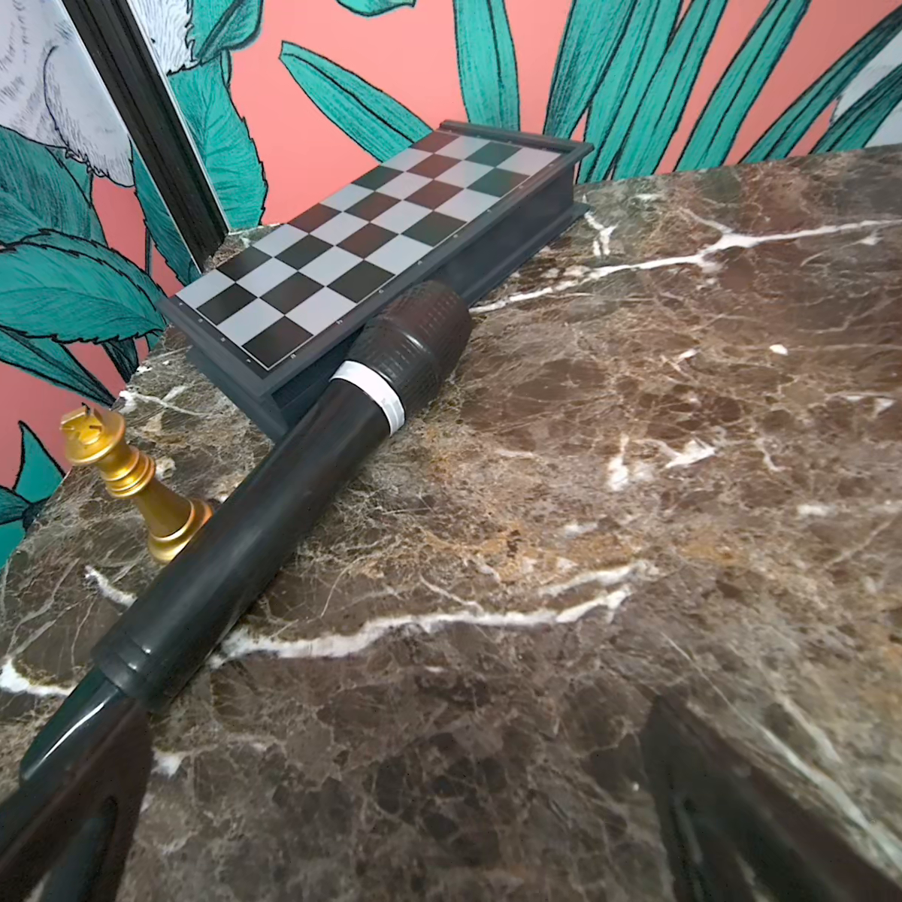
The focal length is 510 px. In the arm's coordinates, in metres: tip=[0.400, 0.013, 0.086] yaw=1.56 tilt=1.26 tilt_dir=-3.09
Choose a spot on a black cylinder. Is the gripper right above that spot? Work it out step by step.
Black cylinder: pixel (306, 459)
Going straight down, the gripper lands at: (440, 810)
Error right in the picture ≈ -0.041 m
Error up in the picture ≈ 0.105 m
Picture right, in the arm's axes = (cos(yaw), sin(yaw)) = (cos(1.56), sin(1.56)) = (0.011, 1.000)
Picture up, in the arm's axes = (-sin(yaw), cos(yaw)) = (-1.000, 0.011)
Move = error right × picture right + error up × picture up = -0.041 × (0.011, 1.000) + 0.105 × (-1.000, 0.011) = (-0.105, -0.040) m
Goal = tip + move = (0.400, 0.013) + (-0.105, -0.040) = (0.295, -0.027) m
Length of the move = √((-0.105)² + (-0.040)²) = 0.112 m
Lined up (within 0.02 m)? 0.112 ≥ 0.02, so no
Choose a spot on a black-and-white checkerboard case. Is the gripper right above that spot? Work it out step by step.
Black-and-white checkerboard case: pixel (385, 234)
Going straight down, the gripper lands at: (440, 810)
Error right in the picture ≈ -0.008 m
Error up in the picture ≈ 0.252 m
Picture right, in the arm's axes = (cos(yaw), sin(yaw)) = (cos(1.56), sin(1.56)) = (0.011, 1.000)
Picture up, in the arm's axes = (-sin(yaw), cos(yaw)) = (-1.000, 0.011)
Move = error right × picture right + error up × picture up = -0.008 × (0.011, 1.000) + 0.252 × (-1.000, 0.011) = (-0.252, -0.005) m
Goal = tip + move = (0.400, 0.013) + (-0.252, -0.005) = (0.148, 0.008) m
Length of the move = √((-0.252)² + (-0.005)²) = 0.252 m
Lined up (within 0.02 m)? 0.252 ≥ 0.02, so no
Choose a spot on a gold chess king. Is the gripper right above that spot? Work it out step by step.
Gold chess king: pixel (131, 477)
Going straight down, the gripper lands at: (440, 810)
Error right in the picture ≈ -0.103 m
Error up in the picture ≈ 0.092 m
Picture right, in the arm's axes = (cos(yaw), sin(yaw)) = (cos(1.56), sin(1.56)) = (0.011, 1.000)
Picture up, in the arm's axes = (-sin(yaw), cos(yaw)) = (-1.000, 0.011)
Move = error right × picture right + error up × picture up = -0.103 × (0.011, 1.000) + 0.092 × (-1.000, 0.011) = (-0.093, -0.102) m
Goal = tip + move = (0.400, 0.013) + (-0.093, -0.102) = (0.307, -0.089) m
Length of the move = √((-0.093)² + (-0.102)²) = 0.138 m
Lined up (within 0.02 m)? 0.138 ≥ 0.02, so no
